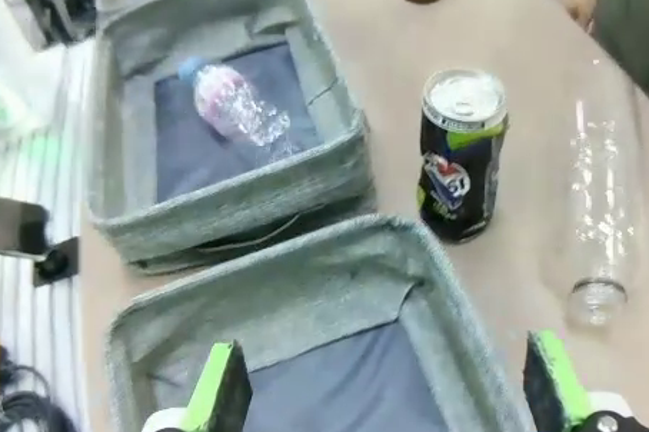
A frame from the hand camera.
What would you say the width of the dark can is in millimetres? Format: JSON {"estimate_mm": 54}
